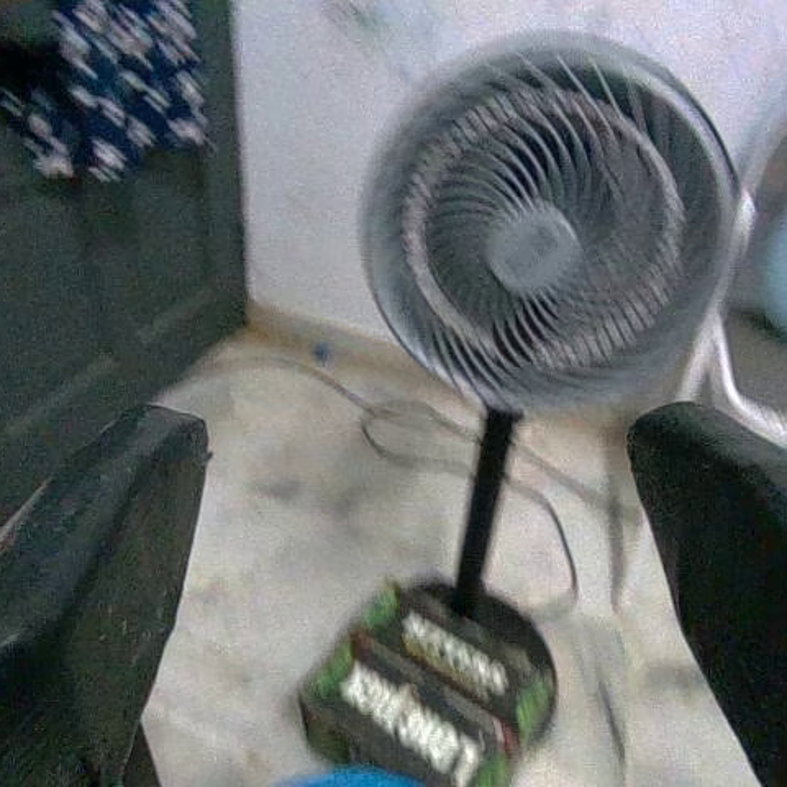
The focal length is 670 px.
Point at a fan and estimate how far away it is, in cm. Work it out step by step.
Position in the image: (554, 192)
Opposite edges: (367, 265), (647, 389)
Size in the image = sqrt((647 - 367)^2 + (389 - 265)^2) = 306 px
Physical size: about 22.2 cm
Distance = focal length * physical size / size in the image = 670 * 22.2 / 306 = 48.6 cm
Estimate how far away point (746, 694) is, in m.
0.074
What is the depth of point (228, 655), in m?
0.921
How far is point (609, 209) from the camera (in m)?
0.452
